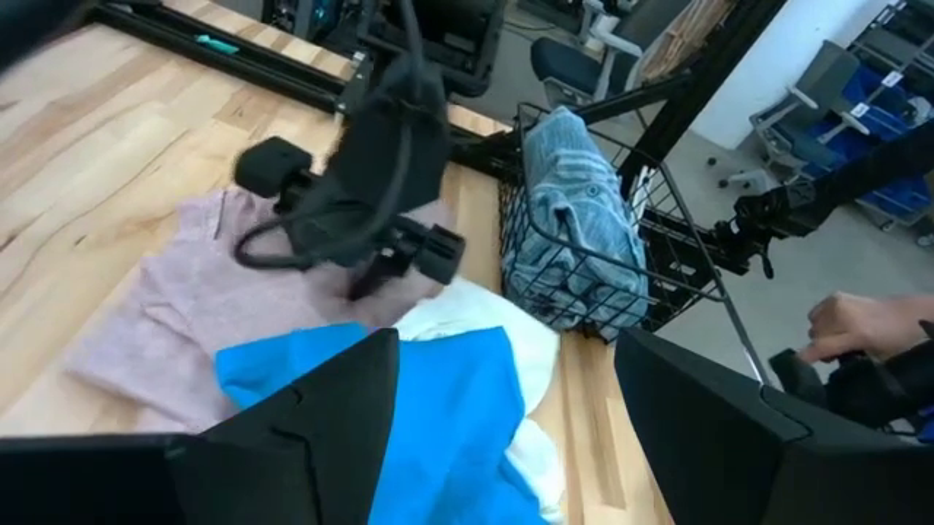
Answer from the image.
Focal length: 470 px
How far would the fingers have to move in a straight line to touch the white cloth at (469, 308)? Round it. Spell it out.
Thirty-two centimetres.
Side offset from my fingertips to the blue cloth at (565, 289)? Round it. Spell it out.
Nine centimetres to the right.
How much further along its pointing direction must the tool tip go to reach the level of the blue cloth at (565, 289)? Round it. Spell it out.
Thirty-five centimetres.
